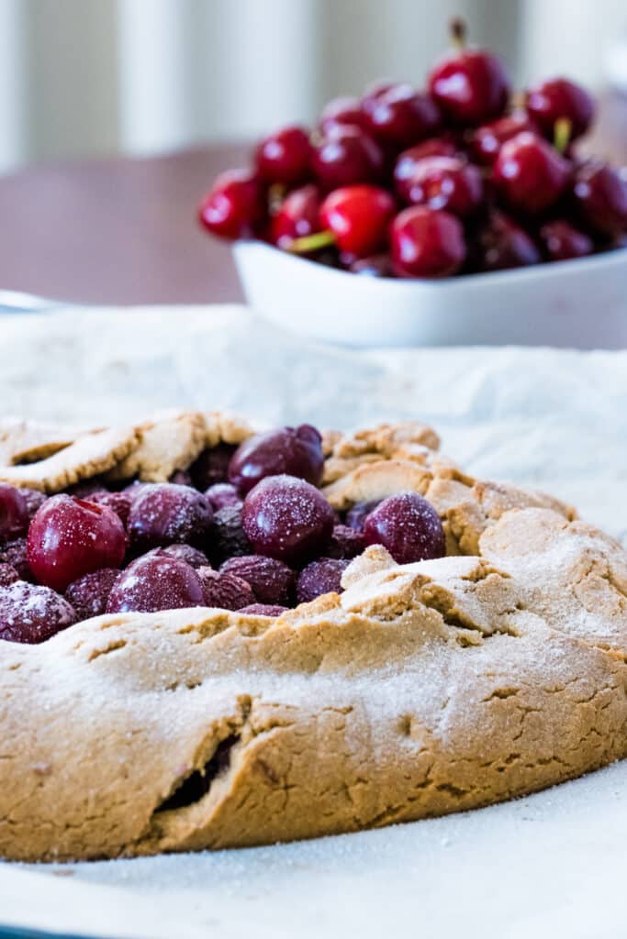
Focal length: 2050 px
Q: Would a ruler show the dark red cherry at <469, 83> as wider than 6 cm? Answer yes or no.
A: No.
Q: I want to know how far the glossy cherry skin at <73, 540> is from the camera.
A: Roughly 44.2 cm from the viewpoint.
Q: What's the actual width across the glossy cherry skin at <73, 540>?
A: Something like 2.2 cm.
